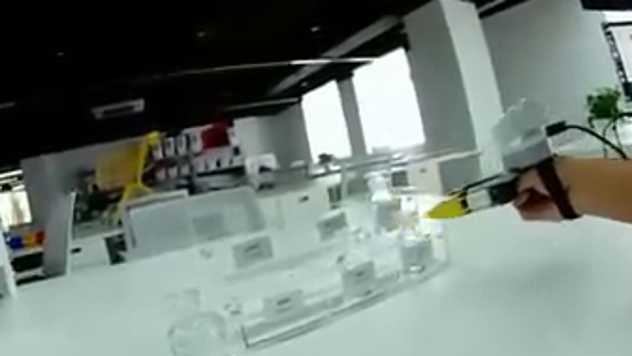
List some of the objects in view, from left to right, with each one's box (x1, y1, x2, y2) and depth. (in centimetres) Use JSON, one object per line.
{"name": "clear bottle", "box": [367, 173, 401, 234], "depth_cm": 56.9}
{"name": "clear bottle", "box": [397, 211, 434, 275], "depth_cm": 54.2}

